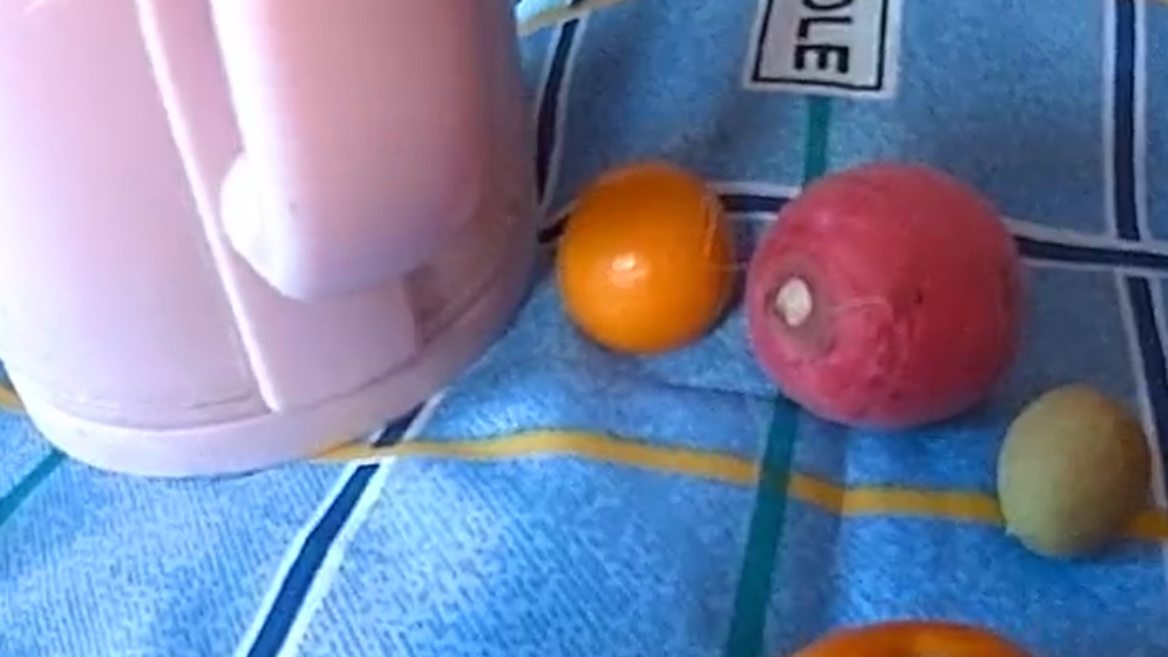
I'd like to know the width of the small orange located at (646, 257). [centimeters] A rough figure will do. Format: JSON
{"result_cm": 3}

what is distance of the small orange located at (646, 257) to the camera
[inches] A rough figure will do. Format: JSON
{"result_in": 8}

